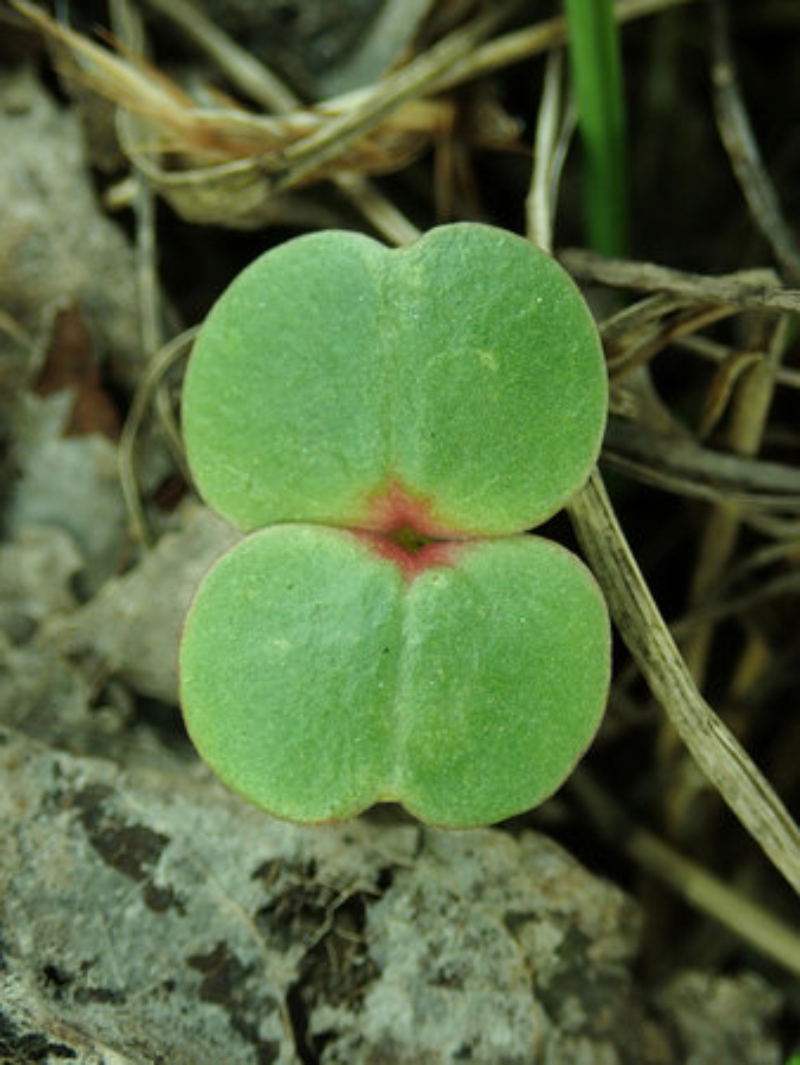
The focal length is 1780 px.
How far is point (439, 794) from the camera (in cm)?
6.2
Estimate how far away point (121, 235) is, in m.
0.08
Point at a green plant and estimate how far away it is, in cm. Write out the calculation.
Position in the image: (396, 528)
Opposite edges: (391, 798), (405, 249)
Size in the image = sqrt((405 - 391)^2 + (798 - 249)^2) = 549 px
True size ≈ 1.9 cm
Depth = focal length * true size / size in the image = 1780 * 1.9 / 549 = 6.2 cm
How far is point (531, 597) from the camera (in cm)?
6.2
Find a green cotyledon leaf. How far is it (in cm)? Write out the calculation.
Position in the image: (394, 673)
Opposite edges: (181, 673), (607, 678)
Size in the image = sqrt((607 - 181)^2 + (678 - 673)^2) = 426 px
True size ≈ 1.5 cm
Depth = focal length * true size / size in the image = 1780 * 1.5 / 426 = 6.3 cm
